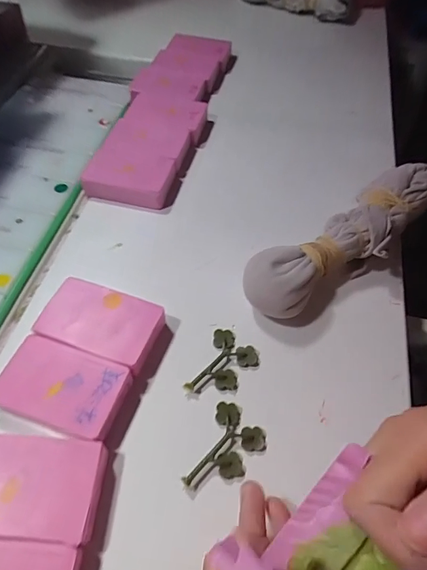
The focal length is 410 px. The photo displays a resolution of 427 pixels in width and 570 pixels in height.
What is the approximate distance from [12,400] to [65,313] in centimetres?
5.8

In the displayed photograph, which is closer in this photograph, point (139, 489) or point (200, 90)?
point (139, 489)

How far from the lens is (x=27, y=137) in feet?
1.223

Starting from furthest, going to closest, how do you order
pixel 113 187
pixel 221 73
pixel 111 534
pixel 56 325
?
pixel 221 73 > pixel 113 187 > pixel 56 325 > pixel 111 534

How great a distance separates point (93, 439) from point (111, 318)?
7.2 centimetres

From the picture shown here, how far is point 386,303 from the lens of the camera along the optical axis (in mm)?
287

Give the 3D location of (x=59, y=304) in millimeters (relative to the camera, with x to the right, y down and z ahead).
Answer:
(-97, 12, 259)

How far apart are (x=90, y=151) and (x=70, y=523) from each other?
0.942 ft

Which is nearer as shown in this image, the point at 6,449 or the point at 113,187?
the point at 6,449

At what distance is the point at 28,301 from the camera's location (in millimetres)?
284

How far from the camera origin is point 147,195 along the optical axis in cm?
32.6

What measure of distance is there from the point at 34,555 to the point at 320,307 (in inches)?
8.59

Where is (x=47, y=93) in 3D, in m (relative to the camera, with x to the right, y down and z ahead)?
(-0.170, -0.196, 0.417)

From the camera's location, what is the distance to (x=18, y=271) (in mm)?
286

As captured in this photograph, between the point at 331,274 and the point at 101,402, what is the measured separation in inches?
6.86

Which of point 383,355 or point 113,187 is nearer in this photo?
point 383,355

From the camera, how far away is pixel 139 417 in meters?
0.238

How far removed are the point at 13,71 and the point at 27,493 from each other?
1.441ft

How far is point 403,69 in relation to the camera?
0.612 m

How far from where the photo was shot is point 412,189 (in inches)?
11.45

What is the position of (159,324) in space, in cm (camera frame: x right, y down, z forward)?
(-3.4, 2.5, 25.6)

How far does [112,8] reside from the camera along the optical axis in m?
0.653

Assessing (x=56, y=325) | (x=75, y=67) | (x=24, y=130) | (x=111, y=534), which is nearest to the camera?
(x=111, y=534)
